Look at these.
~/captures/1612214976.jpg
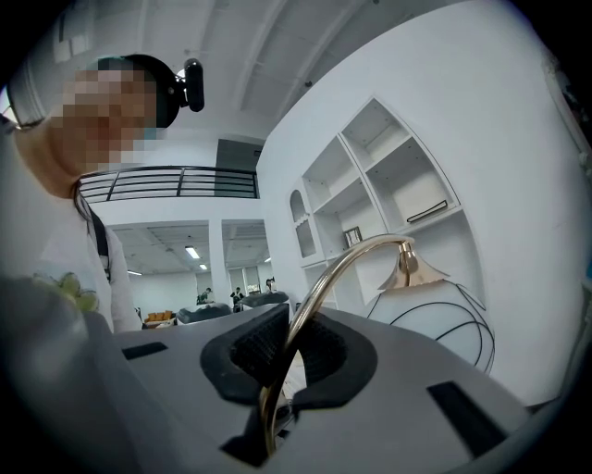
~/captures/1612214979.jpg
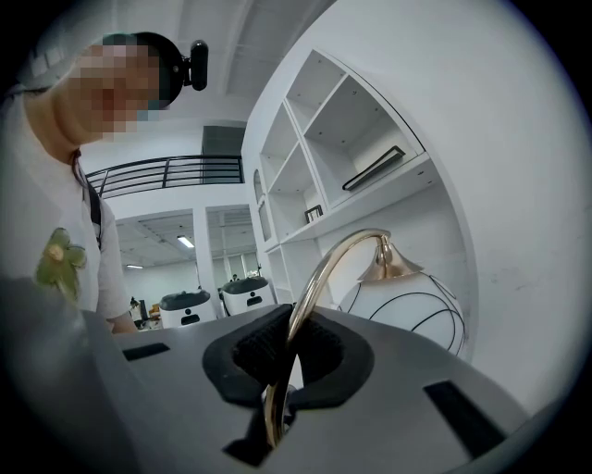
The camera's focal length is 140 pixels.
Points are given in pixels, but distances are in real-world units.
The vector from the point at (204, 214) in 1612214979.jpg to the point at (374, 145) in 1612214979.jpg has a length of 8.0 feet.
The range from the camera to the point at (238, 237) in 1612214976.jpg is 11.3 feet.
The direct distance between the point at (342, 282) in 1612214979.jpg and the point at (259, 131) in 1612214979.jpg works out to 6.6 feet.
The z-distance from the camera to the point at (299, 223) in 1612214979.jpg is 2.8 feet.
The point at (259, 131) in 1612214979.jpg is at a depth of 5.2 feet.
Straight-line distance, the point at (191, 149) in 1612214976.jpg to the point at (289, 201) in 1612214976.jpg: 11.5 feet.
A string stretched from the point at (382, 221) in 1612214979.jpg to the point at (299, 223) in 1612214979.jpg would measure 1.6 feet.
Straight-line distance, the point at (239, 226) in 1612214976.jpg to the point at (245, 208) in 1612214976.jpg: 1.7 feet.
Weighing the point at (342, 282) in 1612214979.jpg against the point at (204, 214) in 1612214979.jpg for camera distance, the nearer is the point at (342, 282) in 1612214979.jpg.
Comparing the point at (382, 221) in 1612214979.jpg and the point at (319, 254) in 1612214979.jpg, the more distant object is the point at (319, 254) in 1612214979.jpg.
